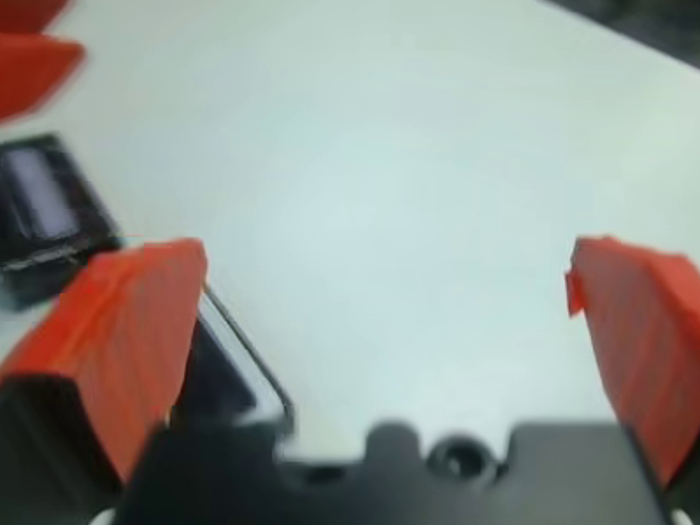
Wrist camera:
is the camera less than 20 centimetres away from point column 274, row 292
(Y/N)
N
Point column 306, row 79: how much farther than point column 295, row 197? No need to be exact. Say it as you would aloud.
Twelve centimetres
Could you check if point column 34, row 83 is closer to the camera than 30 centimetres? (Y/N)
Y
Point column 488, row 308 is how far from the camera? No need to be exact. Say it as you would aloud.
Twenty-six centimetres
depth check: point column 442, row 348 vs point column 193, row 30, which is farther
Point column 193, row 30
